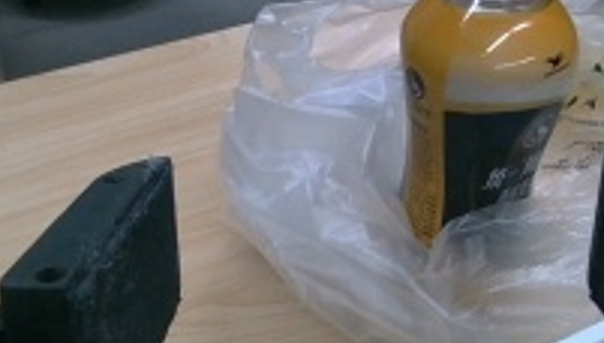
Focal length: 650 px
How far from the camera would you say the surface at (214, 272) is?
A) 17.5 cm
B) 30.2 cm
B)
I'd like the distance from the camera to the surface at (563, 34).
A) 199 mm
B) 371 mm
A)
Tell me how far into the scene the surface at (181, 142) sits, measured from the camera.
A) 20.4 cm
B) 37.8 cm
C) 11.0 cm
B)
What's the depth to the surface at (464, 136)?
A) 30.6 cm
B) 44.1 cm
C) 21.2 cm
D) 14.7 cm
C)
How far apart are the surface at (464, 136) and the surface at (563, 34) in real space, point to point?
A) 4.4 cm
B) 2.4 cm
A)
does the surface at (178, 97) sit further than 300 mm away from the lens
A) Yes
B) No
A)
